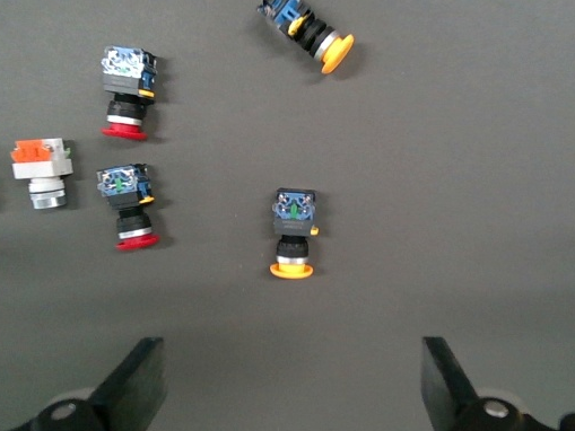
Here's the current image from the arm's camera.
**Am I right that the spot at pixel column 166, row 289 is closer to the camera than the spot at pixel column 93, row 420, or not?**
No

